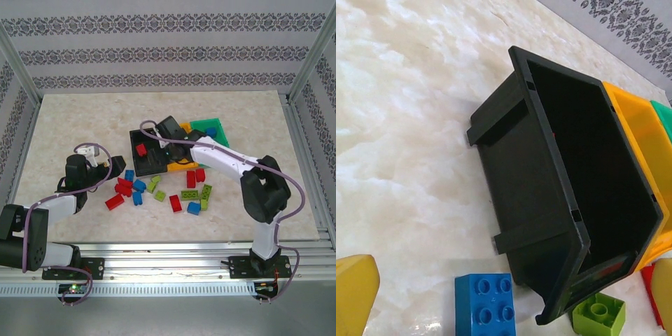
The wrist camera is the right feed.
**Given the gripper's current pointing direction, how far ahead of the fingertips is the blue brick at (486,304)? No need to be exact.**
0.04 m

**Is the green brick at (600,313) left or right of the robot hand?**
right

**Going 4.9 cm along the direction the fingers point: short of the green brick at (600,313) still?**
yes

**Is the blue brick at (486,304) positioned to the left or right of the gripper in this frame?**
left

